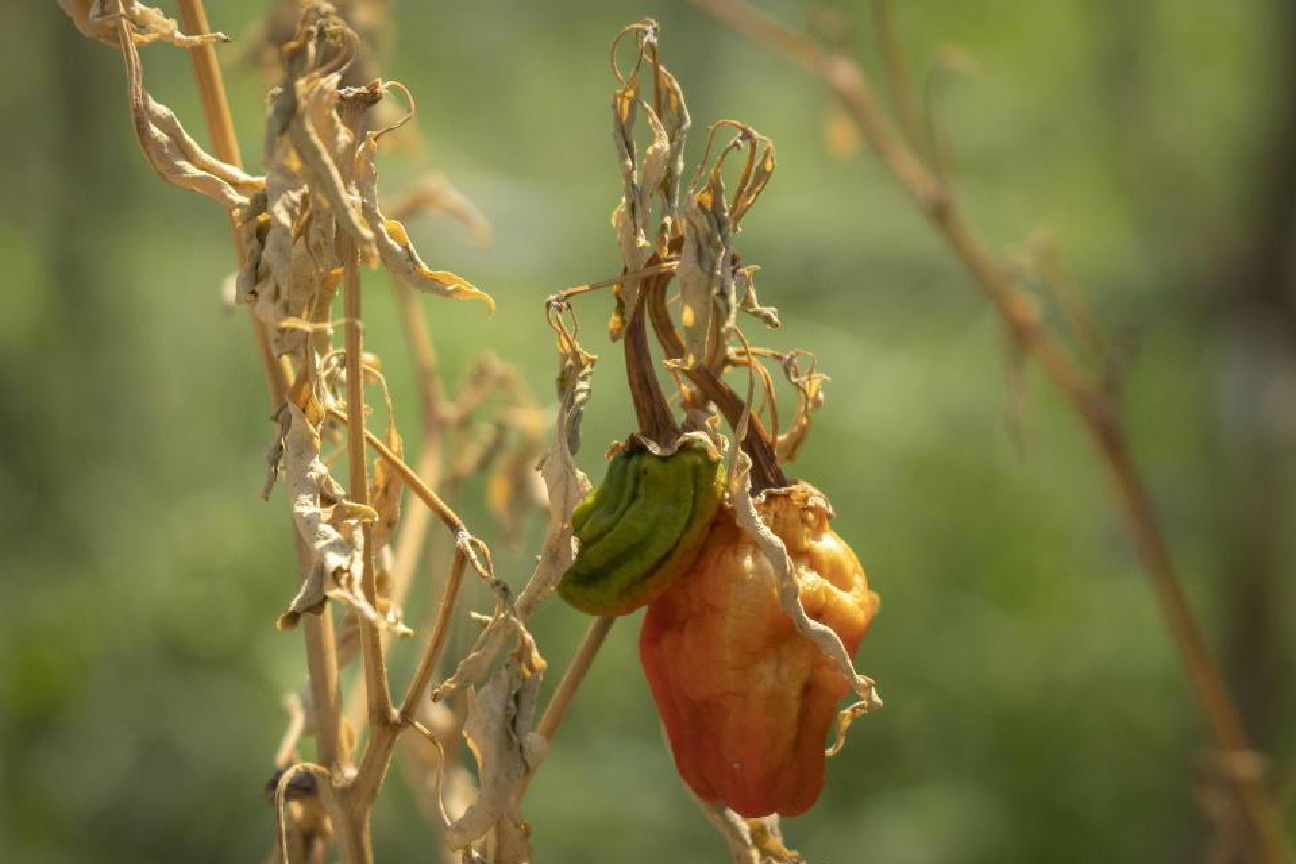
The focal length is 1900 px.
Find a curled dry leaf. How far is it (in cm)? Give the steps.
Position in the image: (559, 512)
Opposite edges: (481, 679), (589, 355)
Size in pixels = sqrt((589 - 481)^2 + (679 - 355)^2) = 342 px
True size: about 5.2 cm
Depth = focal length * true size / size in pixels = 1900 * 5.2 / 342 = 28.9 cm
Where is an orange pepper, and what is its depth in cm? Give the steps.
Position in the image: (755, 656)
Opposite edges: (728, 805), (790, 486)
Size in pixels = sqrt((790 - 728)^2 + (805 - 486)^2) = 325 px
True size: about 5.3 cm
Depth = focal length * true size / size in pixels = 1900 * 5.3 / 325 = 31.0 cm
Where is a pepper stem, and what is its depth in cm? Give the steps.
Position in the image: (706, 384)
Opposite edges: (639, 289), (782, 486)
Size in pixels = sqrt((782 - 639)^2 + (486 - 289)^2) = 243 px
True size: about 4.0 cm
Depth = focal length * true size / size in pixels = 1900 * 4.0 / 243 = 31.3 cm
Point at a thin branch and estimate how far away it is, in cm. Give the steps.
Position in the image: (362, 488)
Opposite edges: (346, 240), (378, 722)
Size in pixels = sqrt((378 - 346)^2 + (722 - 240)^2) = 483 px
True size: about 7.2 cm
Depth = focal length * true size / size in pixels = 1900 * 7.2 / 483 = 28.3 cm
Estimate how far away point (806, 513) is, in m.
0.314
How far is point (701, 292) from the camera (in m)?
0.287
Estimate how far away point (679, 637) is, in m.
0.314
